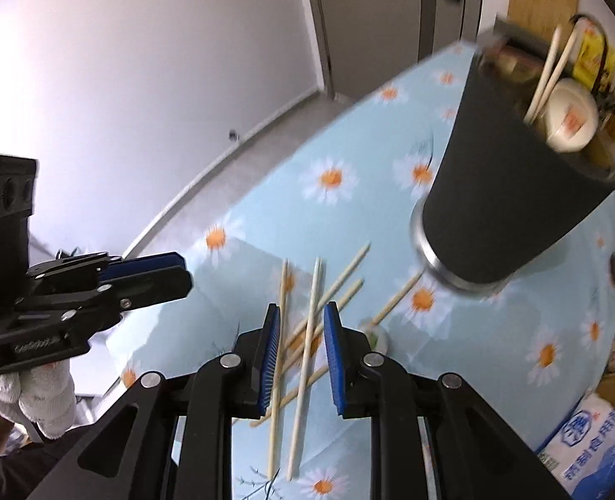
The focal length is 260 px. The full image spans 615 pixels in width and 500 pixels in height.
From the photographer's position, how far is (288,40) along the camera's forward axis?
1170 millimetres

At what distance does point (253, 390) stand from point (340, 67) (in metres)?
1.748

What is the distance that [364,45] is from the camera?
1071 millimetres

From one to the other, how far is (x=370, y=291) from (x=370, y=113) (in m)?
0.214

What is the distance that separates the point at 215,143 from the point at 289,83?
0.622 m

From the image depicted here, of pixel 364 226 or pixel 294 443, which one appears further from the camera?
pixel 364 226

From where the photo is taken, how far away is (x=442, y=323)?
0.183m

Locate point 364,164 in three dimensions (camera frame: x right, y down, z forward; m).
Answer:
(0.058, -0.086, 0.250)

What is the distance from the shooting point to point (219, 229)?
24.3 centimetres

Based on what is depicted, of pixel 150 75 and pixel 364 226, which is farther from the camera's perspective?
pixel 150 75

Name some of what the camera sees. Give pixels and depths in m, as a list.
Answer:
- black utensil holder (511,186): 0.092 m

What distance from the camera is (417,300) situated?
19.4 centimetres

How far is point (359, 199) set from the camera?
235mm

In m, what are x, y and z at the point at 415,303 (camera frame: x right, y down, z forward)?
(0.086, 0.042, 0.193)

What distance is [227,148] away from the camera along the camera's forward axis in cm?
146.2

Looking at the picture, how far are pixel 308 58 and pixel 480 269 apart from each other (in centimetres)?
175.3

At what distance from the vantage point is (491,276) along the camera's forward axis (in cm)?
16.6
